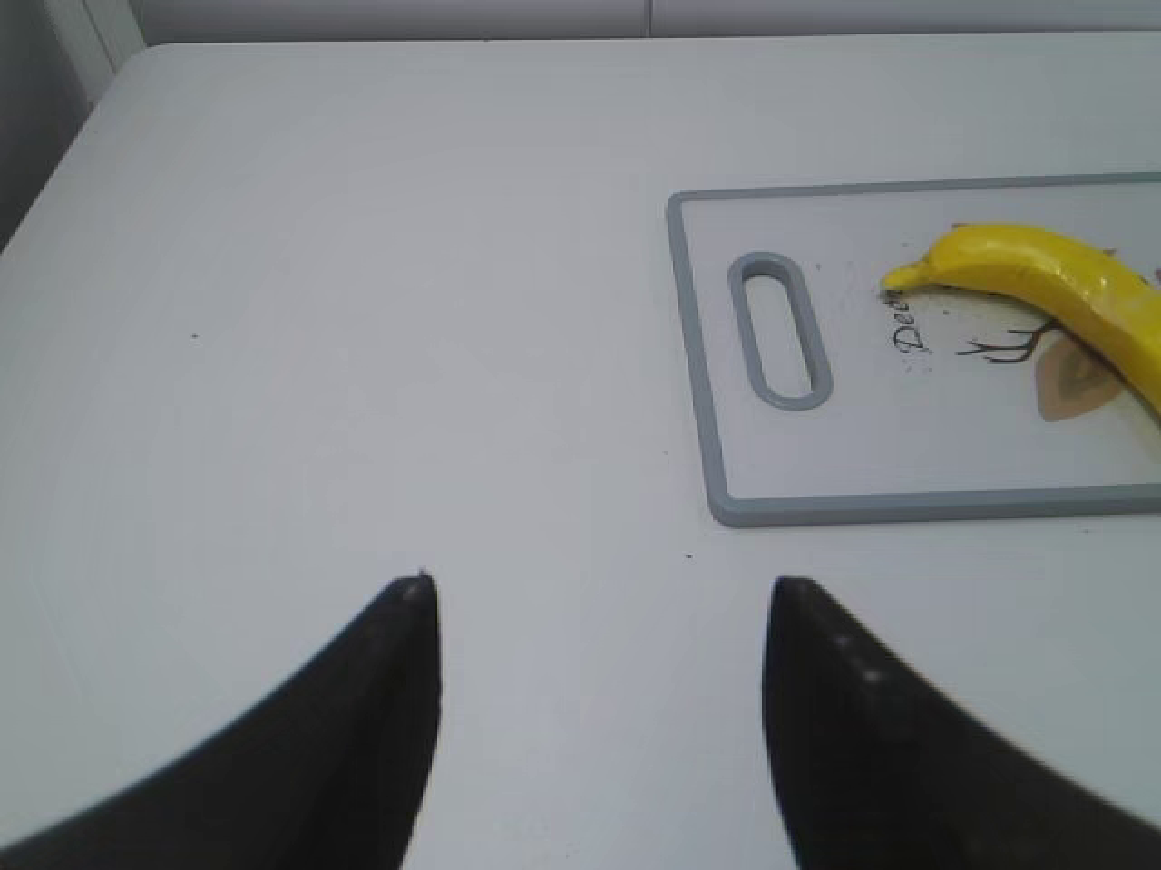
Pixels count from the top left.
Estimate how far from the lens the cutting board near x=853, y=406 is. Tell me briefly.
About 42 cm.
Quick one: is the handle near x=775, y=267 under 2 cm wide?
No
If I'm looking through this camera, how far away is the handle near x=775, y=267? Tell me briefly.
Estimated at 49 cm.
